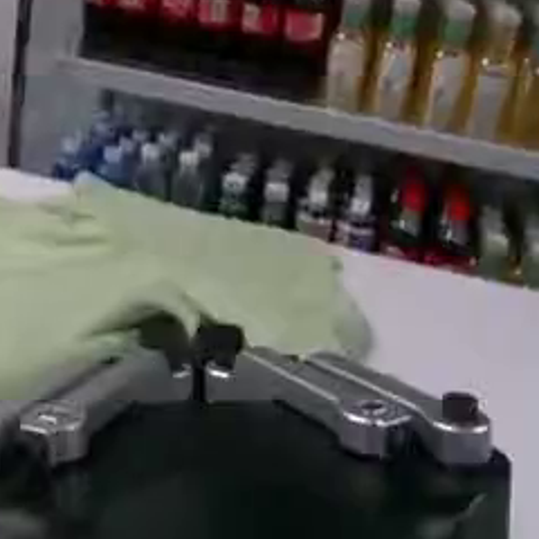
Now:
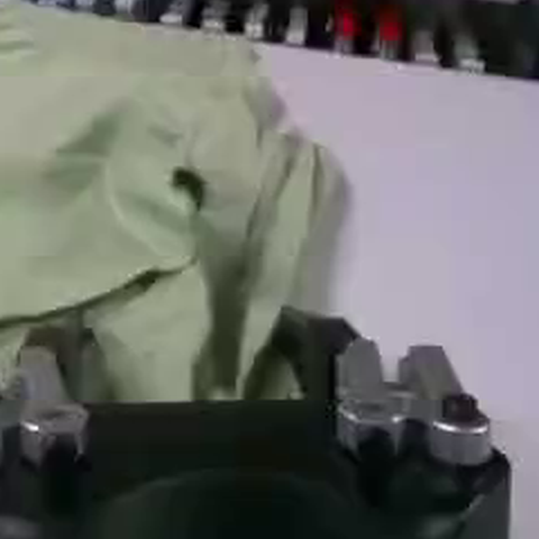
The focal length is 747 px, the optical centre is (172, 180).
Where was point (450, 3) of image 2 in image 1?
[522, 184]
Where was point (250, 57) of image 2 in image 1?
[332, 266]
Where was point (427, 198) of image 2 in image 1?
out of view
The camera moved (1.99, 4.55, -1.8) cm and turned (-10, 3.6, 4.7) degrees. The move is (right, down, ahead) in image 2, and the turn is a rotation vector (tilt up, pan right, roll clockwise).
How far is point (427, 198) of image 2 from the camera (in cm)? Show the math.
Match in image 1: out of view, so can't triangulate
Depth by eye: about 34.8 cm
